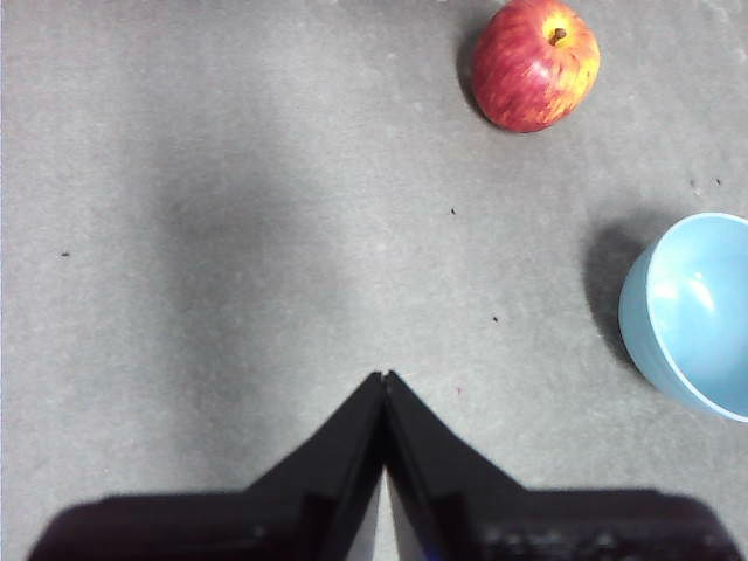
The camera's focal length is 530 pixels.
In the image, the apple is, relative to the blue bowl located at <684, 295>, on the left.
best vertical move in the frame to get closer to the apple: up
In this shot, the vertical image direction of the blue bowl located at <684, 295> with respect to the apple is down.
